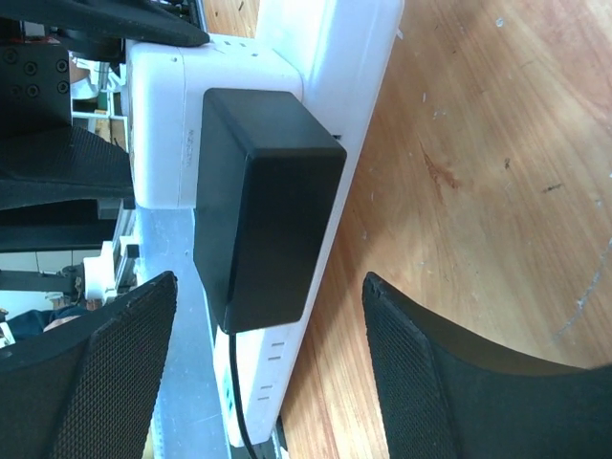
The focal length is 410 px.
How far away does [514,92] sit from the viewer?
0.148 m

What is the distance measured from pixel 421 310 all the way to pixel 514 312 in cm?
6.3

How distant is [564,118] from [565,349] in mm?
74

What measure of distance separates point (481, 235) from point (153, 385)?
0.128 meters

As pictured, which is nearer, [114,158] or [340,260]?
[114,158]

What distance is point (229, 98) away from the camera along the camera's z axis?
12.3 centimetres

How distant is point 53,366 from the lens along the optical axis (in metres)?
0.069

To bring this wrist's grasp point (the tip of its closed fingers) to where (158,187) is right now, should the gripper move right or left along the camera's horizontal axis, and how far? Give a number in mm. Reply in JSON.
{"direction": "left", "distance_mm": 39}

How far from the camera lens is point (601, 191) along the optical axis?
0.126 m

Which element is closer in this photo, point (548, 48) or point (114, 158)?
point (548, 48)

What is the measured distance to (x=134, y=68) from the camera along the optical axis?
12.5cm

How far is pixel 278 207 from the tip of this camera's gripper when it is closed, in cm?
4.6

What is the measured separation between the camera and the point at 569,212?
5.29 inches

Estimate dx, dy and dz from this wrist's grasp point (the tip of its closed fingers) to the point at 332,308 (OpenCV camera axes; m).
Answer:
(0.029, 0.028, 0.098)

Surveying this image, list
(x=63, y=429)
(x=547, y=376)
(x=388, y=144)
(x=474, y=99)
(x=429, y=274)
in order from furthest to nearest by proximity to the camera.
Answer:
1. (x=388, y=144)
2. (x=429, y=274)
3. (x=474, y=99)
4. (x=63, y=429)
5. (x=547, y=376)

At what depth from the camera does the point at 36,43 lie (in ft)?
0.548

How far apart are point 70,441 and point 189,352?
0.460 m

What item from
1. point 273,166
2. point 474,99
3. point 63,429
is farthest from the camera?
point 474,99

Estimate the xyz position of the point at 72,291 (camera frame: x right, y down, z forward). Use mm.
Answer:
(-602, 159, 1025)

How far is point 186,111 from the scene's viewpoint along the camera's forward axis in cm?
13.1

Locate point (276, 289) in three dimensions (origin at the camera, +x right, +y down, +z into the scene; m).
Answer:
(-0.009, 0.018, 0.127)

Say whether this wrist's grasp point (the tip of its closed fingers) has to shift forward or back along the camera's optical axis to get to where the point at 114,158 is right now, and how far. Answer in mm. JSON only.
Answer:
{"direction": "forward", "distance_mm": 30}

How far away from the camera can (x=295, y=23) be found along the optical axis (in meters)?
0.142

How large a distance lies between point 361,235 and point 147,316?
132 millimetres

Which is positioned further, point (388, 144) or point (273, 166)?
point (388, 144)

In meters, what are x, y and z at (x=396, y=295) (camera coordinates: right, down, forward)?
(0.025, 0.019, 0.118)

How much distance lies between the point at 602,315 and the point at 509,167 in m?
0.056
